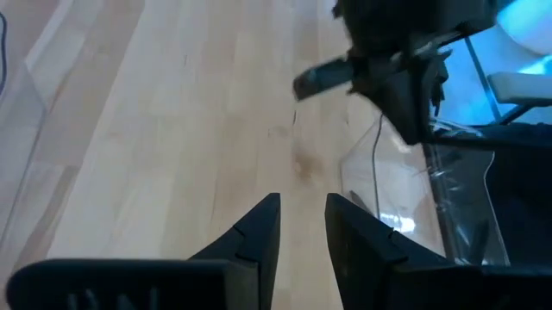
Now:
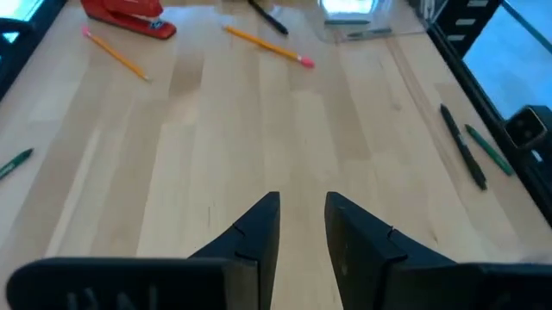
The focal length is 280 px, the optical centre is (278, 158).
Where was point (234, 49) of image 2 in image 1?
out of view
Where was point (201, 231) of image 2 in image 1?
[175, 60]
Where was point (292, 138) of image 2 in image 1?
[262, 22]
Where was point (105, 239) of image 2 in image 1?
[90, 42]
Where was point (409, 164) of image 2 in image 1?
hidden
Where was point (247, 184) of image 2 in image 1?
[219, 41]
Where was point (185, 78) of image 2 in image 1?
out of view
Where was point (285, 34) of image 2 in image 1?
out of view
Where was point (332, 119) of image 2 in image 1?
[297, 19]
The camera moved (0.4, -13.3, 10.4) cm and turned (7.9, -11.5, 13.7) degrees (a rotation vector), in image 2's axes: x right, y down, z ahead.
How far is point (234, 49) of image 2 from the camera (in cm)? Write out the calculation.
Match in image 1: out of view, so can't triangulate
Depth ≈ 49.4 cm
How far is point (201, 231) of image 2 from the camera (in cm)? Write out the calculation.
Match in image 1: (175, 60)
Lens distortion: small
With the camera's turn undone = (175, 60) rotated by (-7.9, 11.5, -13.7) degrees = (223, 124)
Parallax in y = 124 − 231 = -107 px
Pixels from centre = 124 − 158 = -34 px
Depth = (focal length × move down − pixels from centre × move ahead) ÷ parallax = (280 × (-13.3) − (-34) × 10.4) ÷ (-107) = (-3724 − (-353.6)) ÷ (-107) = -3370.4 ÷ (-107) = 31.5 cm
